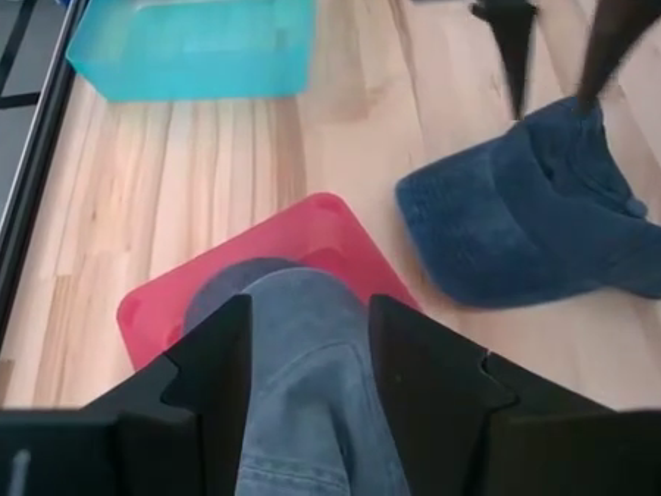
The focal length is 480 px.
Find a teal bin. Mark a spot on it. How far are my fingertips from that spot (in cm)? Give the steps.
Where the fingertips would meet: pixel (314, 319), depth ~ 11.0 cm
Teal bin: pixel (196, 33), depth ~ 58.0 cm
Forward = object depth - fingertip depth = 58.0 - 11.0 = 47.0 cm
Right of the fingertips ~ -10.0 cm
Down from the fingertips ~ -26.8 cm
Distance = sqrt(forward**2 + right**2 + down**2) = sqrt(47.0**2 + (-10.0)**2 + (-26.8)**2) = 55.0 cm
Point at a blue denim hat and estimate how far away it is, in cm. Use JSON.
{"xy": [532, 232], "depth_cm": 34.6}
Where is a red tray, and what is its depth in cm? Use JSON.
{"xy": [313, 234], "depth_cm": 38.1}
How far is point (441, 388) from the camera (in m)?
0.07
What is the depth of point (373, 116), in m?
0.47
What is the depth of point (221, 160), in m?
0.48
